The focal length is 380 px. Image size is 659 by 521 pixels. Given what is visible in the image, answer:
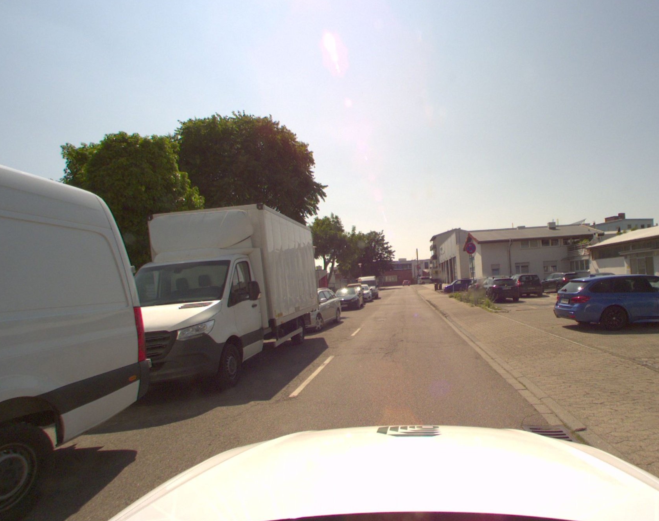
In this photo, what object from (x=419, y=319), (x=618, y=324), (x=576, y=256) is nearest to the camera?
(x=618, y=324)

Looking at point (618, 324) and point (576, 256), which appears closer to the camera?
point (618, 324)

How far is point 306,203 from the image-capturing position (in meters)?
26.8

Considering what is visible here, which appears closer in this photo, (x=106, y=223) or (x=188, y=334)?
(x=106, y=223)

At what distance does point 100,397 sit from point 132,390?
44 cm

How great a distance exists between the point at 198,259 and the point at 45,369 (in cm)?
408

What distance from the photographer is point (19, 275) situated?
11.1 ft

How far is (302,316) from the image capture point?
442 inches

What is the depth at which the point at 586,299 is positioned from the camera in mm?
8675

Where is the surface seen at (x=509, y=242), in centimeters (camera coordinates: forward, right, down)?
(3919, 2000, -202)

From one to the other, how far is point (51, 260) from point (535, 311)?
48.2ft

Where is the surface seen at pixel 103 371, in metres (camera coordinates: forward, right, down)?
(3.92, -2.02, 1.02)

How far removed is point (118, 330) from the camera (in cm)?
417

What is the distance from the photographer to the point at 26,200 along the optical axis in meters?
3.69

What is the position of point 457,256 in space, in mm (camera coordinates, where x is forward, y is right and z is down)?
(58339, 20823, -747)

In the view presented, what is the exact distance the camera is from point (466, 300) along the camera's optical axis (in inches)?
833

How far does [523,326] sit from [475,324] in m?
1.72

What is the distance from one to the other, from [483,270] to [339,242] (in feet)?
54.5

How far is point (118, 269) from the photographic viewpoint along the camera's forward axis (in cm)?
441

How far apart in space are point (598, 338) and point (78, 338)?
903 cm

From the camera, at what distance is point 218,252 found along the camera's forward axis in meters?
7.44

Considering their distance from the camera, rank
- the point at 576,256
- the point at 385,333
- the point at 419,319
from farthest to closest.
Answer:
the point at 576,256
the point at 419,319
the point at 385,333

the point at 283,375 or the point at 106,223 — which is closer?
the point at 106,223
